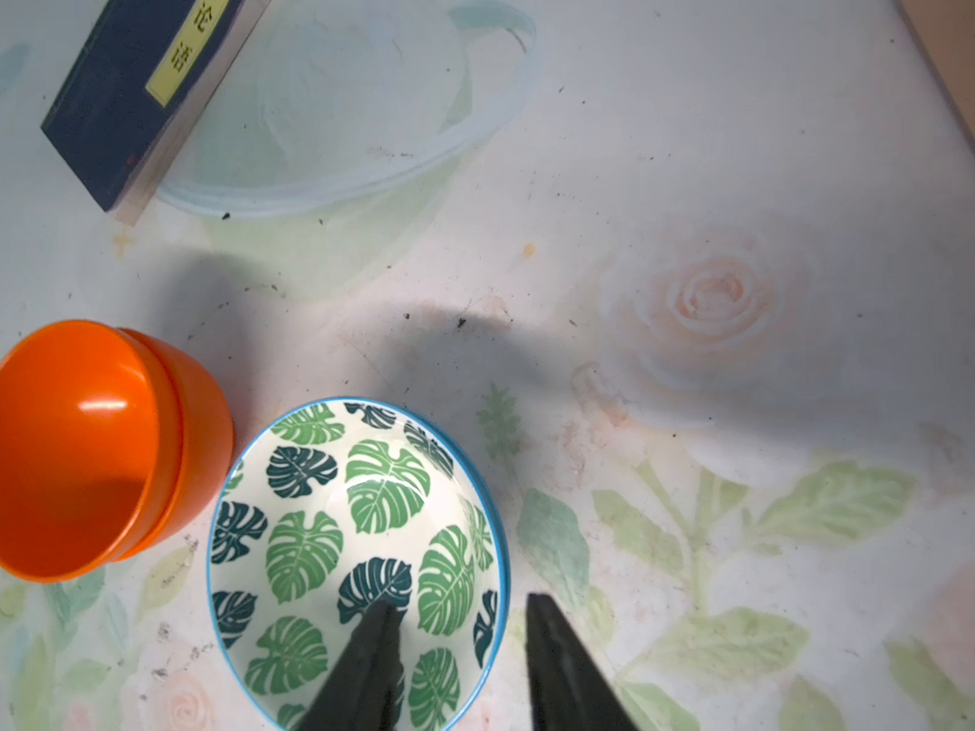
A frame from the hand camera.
<question>In this camera frame, is the dark book above or below where the gripper is pointing, i.e. should it move up or down? Return JSON.</question>
<answer>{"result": "up"}</answer>
<question>You're trying to reach the dark book. Move left or right? Return JSON.</question>
<answer>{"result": "left"}</answer>
<question>Give the distance from the end effector fingertips to the glossy orange bowl seen at (x=74, y=440). Report lengths in m. A rough figure will do. Return JSON.</question>
<answer>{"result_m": 0.25}</answer>
